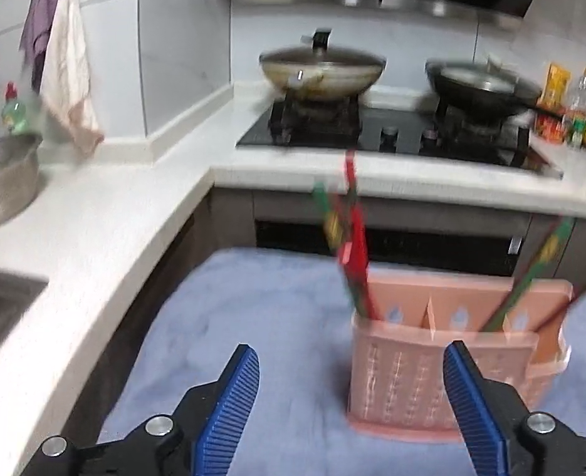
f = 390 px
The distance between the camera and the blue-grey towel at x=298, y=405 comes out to 355 mm.
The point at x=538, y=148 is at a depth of 915 mm.
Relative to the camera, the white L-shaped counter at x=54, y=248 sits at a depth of 501 mm.
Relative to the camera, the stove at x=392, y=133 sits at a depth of 810 mm.
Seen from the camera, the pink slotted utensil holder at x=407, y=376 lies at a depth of 270 mm.
